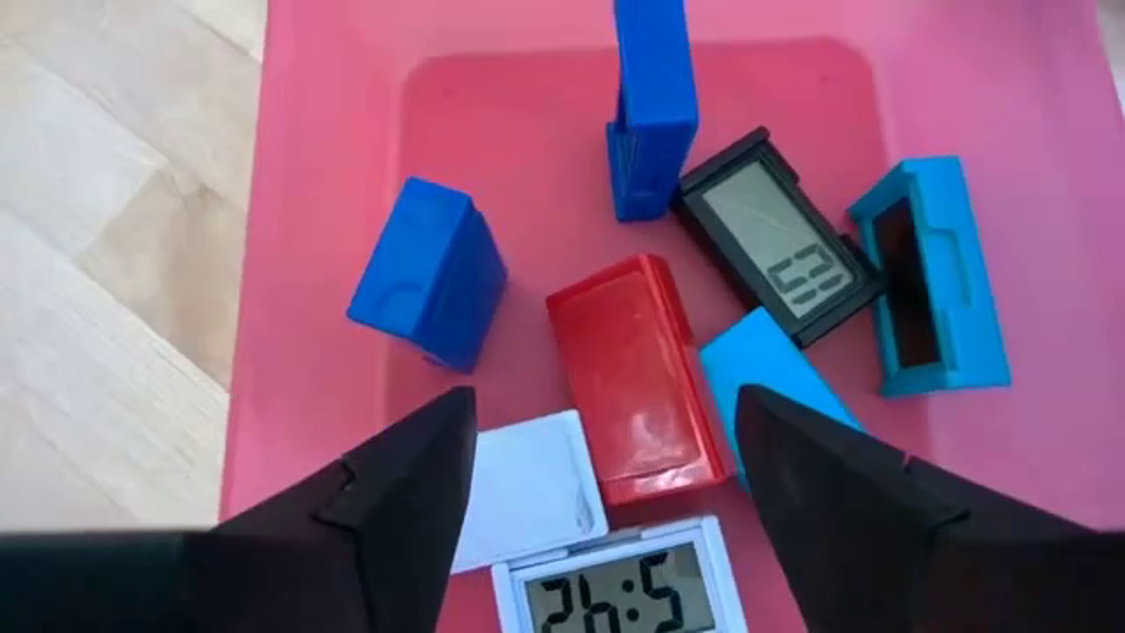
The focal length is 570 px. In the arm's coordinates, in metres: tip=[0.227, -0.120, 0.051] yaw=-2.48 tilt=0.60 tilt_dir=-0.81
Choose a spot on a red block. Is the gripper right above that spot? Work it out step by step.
Red block: pixel (619, 319)
Where the gripper would land: (611, 421)
Error right in the picture ≈ 0.003 m
Error up in the picture ≈ 0.027 m
Picture right, in the arm's axes = (cos(yaw), sin(yaw)) = (cos(-2.48), sin(-2.48)) = (-0.789, -0.614)
Picture up, in the arm's axes = (-sin(yaw), cos(yaw)) = (0.614, -0.789)
Move = error right · picture right + error up · picture up = 0.003 · (-0.789, -0.614) + 0.027 · (0.614, -0.789) = (0.014, -0.023) m
Goal = tip + move = (0.227, -0.120) + (0.014, -0.023) = (0.241, -0.143) m
Distance to move = √(0.014² + (-0.023)²) = 0.027 m
Lined up (within 0.02 m)? 0.027 ≥ 0.02, so no
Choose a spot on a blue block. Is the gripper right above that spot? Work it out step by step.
Blue block: pixel (435, 275)
Where the gripper would land: (611, 421)
Error right in the picture ≈ -0.037 m
Error up in the picture ≈ 0.029 m
Picture right, in the arm's axes = (cos(yaw), sin(yaw)) = (cos(-2.48), sin(-2.48)) = (-0.789, -0.614)
Picture up, in the arm's axes = (-sin(yaw), cos(yaw)) = (0.614, -0.789)
Move = error right · picture right + error up · picture up = -0.037 · (-0.789, -0.614) + 0.029 · (0.614, -0.789) = (0.047, 0.000) m
Goal = tip + move = (0.227, -0.120) + (0.047, 0.000) = (0.274, -0.120) m
Distance to move = √(0.047² + 0.000²) = 0.047 m
Lined up (within 0.02 m)? 0.047 ≥ 0.02, so no
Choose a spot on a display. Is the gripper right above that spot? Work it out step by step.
Display: pixel (798, 271)
Where the gripper would land: (611, 421)
Error right in the picture ≈ 0.057 m
Error up in the picture ≈ 0.043 m
Picture right, in the arm's axes = (cos(yaw), sin(yaw)) = (cos(-2.48), sin(-2.48)) = (-0.789, -0.614)
Picture up, in the arm's axes = (-sin(yaw), cos(yaw)) = (0.614, -0.789)
Move = error right · picture right + error up · picture up = 0.057 · (-0.789, -0.614) + 0.043 · (0.614, -0.789) = (-0.019, -0.069) m
Goal = tip + move = (0.227, -0.120) + (-0.019, -0.069) = (0.208, -0.189) m
Distance to move = √((-0.019)² + (-0.069)²) = 0.072 m
Lined up (within 0.02 m)? 0.072 ≥ 0.02, so no
